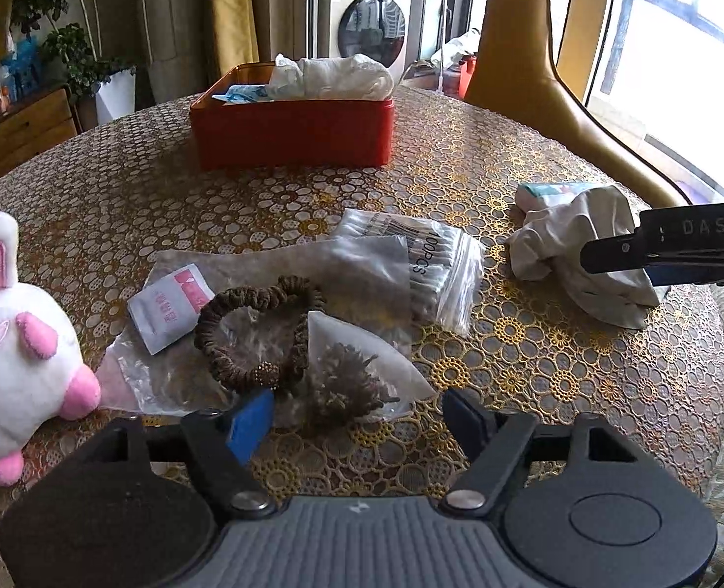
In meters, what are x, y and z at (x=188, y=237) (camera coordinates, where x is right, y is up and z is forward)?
(-0.126, 0.042, 0.245)

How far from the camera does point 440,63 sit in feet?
6.868

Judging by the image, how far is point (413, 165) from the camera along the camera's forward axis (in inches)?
12.95

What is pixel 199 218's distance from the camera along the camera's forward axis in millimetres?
261

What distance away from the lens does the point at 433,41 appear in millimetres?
2053

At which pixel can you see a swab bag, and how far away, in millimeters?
(436, 271), 206 millimeters

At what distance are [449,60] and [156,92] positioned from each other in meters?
1.843

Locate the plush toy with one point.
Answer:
(13, 360)

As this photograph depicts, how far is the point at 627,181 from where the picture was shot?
539 mm

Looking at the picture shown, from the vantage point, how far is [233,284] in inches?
8.38

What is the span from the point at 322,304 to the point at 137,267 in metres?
0.140

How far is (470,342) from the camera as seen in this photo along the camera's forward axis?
0.195 metres

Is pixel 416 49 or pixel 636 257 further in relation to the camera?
pixel 416 49

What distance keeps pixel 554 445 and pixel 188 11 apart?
174.1cm

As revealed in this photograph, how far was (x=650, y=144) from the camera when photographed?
1617 mm

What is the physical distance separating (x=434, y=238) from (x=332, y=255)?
64 millimetres

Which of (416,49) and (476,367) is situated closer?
(476,367)

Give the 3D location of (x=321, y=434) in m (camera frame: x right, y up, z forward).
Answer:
(-0.018, -0.063, 0.157)

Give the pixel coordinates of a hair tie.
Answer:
(259, 330)

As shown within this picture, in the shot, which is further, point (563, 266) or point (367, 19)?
point (367, 19)
